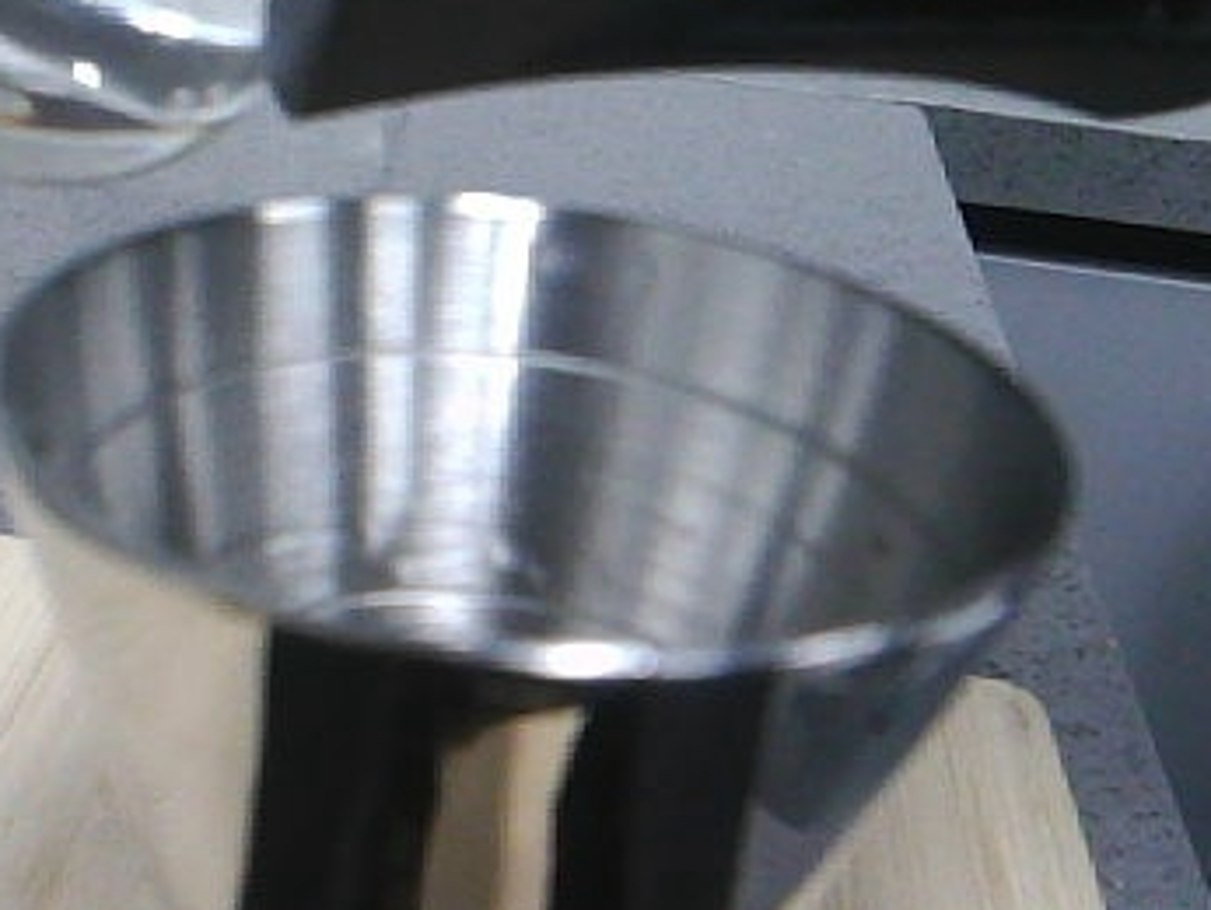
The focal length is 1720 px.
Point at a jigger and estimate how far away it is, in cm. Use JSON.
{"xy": [523, 558], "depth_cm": 10.0}
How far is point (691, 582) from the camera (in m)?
0.10
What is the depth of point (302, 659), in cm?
6.1
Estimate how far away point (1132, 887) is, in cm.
30.9
